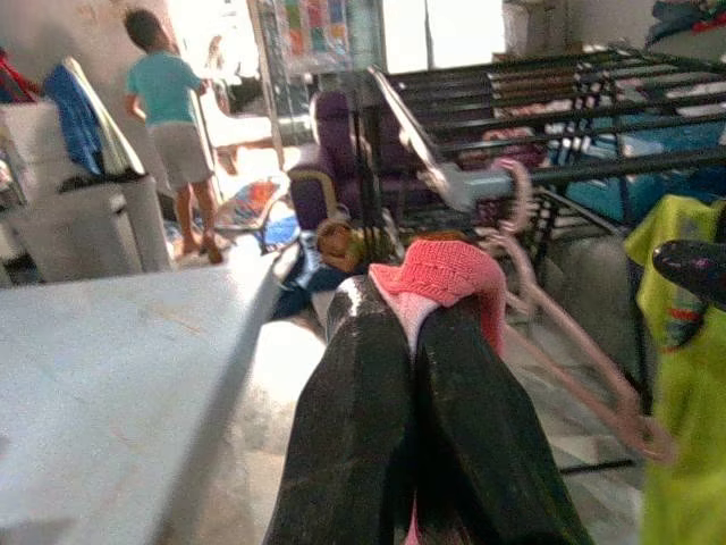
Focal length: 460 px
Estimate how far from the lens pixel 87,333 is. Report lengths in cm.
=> Around 48.5cm.
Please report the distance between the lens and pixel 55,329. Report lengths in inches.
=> Around 19.8in.
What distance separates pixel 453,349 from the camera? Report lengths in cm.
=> Around 6.8cm.
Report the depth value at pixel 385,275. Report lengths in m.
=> Around 0.087m.
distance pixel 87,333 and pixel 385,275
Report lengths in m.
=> Around 0.500m.
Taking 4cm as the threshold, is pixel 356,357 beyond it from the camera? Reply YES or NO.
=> YES.
